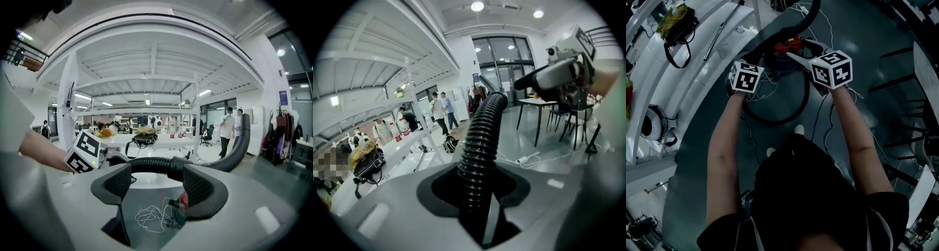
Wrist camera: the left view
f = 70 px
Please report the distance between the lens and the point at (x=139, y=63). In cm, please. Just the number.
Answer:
163.3
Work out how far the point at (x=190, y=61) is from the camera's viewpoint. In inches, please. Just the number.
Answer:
60.2
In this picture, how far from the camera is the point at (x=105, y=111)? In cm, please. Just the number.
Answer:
81.7
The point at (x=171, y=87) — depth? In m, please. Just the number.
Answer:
1.172
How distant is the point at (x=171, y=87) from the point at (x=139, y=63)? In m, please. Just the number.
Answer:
1.360
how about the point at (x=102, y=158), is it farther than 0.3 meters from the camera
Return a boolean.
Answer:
false
